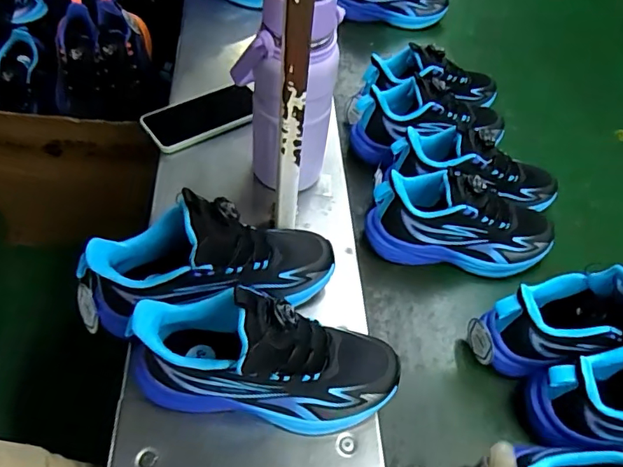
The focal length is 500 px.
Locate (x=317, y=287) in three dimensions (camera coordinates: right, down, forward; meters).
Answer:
(0.007, 0.057, 0.522)

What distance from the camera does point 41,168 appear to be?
1.07 metres

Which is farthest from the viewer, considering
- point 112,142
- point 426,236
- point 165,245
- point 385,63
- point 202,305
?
point 112,142

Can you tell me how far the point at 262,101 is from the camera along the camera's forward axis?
533mm

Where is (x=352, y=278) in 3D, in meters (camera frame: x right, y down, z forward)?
(0.048, 0.052, 0.573)

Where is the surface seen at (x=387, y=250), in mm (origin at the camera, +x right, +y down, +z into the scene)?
(91, 20, 590)

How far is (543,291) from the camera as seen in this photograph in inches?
19.65

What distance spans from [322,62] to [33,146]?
2.596 feet

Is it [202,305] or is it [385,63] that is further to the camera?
[385,63]

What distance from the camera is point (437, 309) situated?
0.58 meters

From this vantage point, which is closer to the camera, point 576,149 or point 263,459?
point 263,459

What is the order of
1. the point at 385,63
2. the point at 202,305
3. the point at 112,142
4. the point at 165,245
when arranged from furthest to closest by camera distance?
1. the point at 112,142
2. the point at 385,63
3. the point at 165,245
4. the point at 202,305

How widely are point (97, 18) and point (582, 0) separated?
1.01m

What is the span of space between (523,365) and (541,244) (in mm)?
165

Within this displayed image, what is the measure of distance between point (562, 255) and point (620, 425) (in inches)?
10.97

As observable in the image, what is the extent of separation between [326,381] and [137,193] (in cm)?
80.6

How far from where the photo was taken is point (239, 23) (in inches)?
34.86

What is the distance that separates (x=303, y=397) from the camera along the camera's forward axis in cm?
43.1

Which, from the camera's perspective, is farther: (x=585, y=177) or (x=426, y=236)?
(x=585, y=177)

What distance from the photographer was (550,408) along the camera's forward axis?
46.3cm

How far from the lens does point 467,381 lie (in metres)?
0.52

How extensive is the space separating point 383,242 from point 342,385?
202 mm

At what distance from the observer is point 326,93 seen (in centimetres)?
52.3
